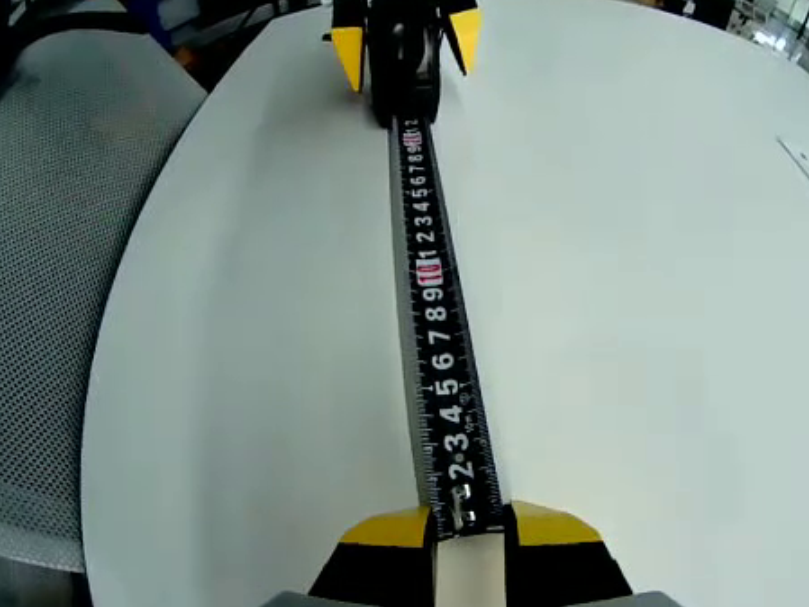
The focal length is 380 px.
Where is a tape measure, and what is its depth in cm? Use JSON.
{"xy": [458, 485], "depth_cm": 12.1}
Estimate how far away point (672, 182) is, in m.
0.21
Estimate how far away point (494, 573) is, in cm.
11.7
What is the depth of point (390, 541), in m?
0.08
